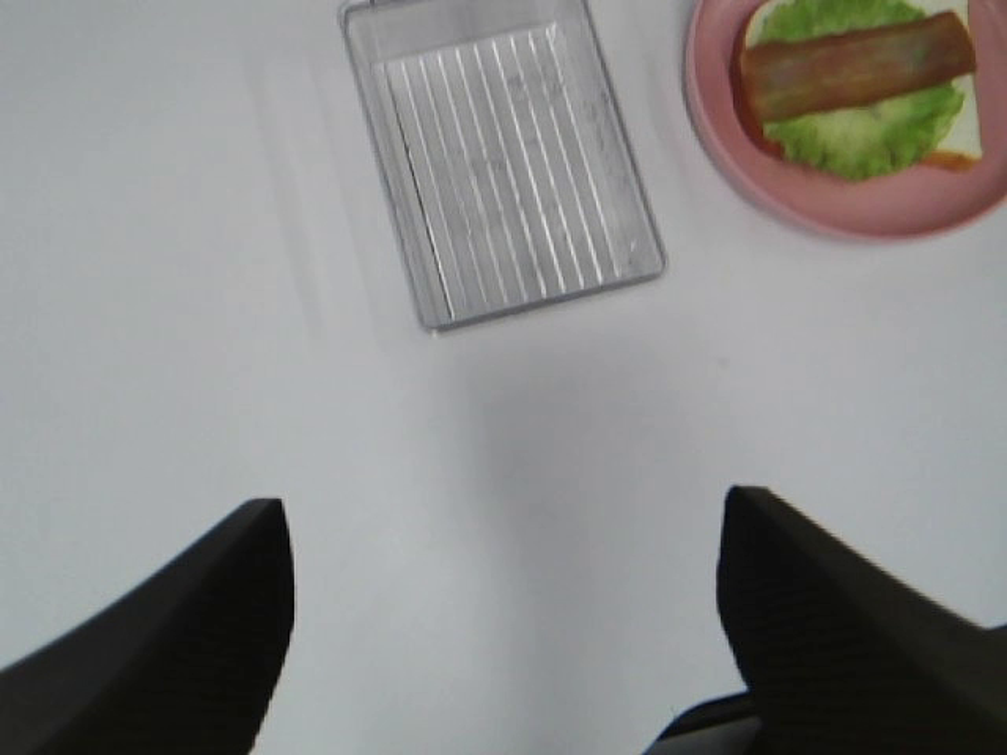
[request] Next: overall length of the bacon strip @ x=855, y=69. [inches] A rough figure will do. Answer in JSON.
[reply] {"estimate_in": 5}
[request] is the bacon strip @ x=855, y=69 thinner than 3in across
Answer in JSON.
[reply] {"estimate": true}
